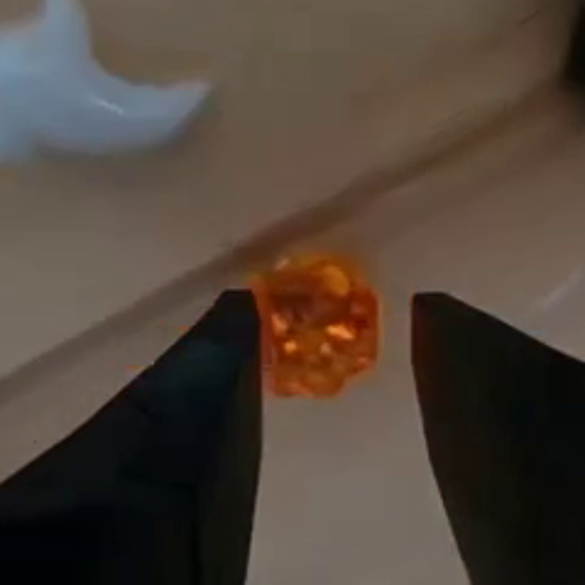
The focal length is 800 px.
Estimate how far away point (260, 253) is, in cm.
12.6
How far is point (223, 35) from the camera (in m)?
0.114
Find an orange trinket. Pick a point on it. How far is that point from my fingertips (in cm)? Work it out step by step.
Where the fingertips would meet: pixel (351, 324), depth ≈ 11.0 cm
Orange trinket: pixel (319, 321), depth ≈ 12.1 cm
Ahead = object depth − fingertip depth = 12.1 − 11.0 = 1.1 cm
Right of the fingertips ≈ -0.4 cm
Down from the fingertips ≈ 0.2 cm
Straight-line distance = √(ahead² + right² + down²) = √(1.1² + (-0.4)² + 0.2²) = 1.2 cm
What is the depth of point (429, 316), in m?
0.094
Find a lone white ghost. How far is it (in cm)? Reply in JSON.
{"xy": [69, 96], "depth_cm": 11.1}
